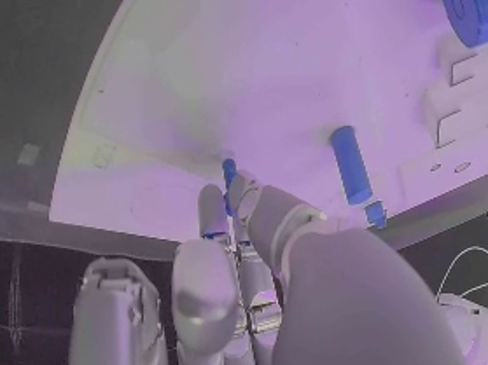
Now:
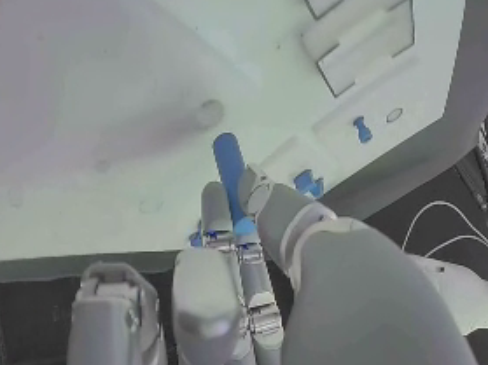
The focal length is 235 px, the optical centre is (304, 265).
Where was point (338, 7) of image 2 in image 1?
[468, 81]
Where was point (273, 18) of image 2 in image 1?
[415, 71]
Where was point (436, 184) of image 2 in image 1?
[469, 227]
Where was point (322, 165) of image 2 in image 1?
[391, 198]
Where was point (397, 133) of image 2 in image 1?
[456, 181]
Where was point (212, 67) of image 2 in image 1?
[353, 94]
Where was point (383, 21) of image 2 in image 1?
out of view
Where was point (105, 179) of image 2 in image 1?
[208, 166]
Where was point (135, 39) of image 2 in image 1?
[307, 42]
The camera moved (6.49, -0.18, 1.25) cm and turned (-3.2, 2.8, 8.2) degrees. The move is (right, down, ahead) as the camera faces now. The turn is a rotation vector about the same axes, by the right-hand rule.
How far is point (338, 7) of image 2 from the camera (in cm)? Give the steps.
Same point in image 1: (468, 81)
Lens distortion: too large to triangulate
Depth by eye ≈ 9.7 cm
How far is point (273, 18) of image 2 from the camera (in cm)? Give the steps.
Same point in image 1: (415, 71)
Lens distortion: too large to triangulate
Depth by eye ≈ 10.2 cm
